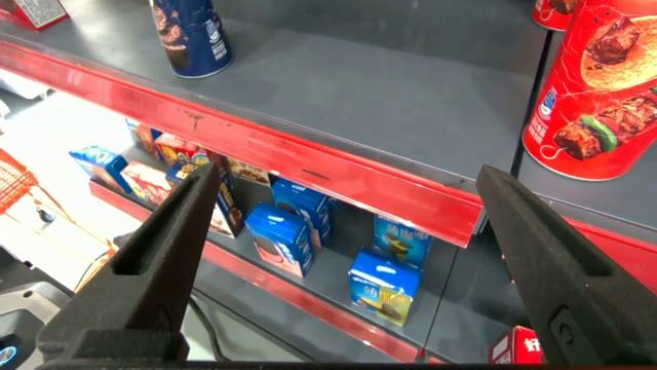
If someone pokes the left side of the red can at <589, 134> from the camera's perspective, does it slide closer or farther with respect to the blue can at <188, 22>?

Farther.

Would moving the red can at <589, 134> a bit to the left, as the camera sees it, bring it sideways closer to the blue can at <188, 22>?

Yes.

